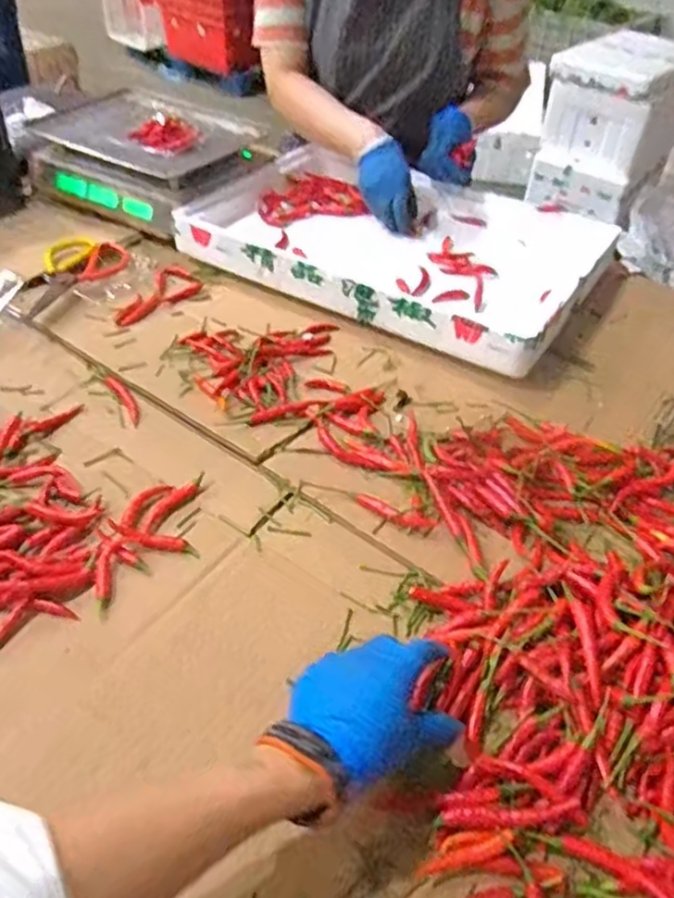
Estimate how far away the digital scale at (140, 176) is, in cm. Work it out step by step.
Edges: (30, 127), (272, 156)
True span: about 38.6 cm
Apparent span = sqrt((272 - 30)^2 + (156 - 127)^2) = 244 px
Focal length: about 690 px
Depth = focal length * true span / apparent span = 690 * 38.6 / 244 = 109.2 cm
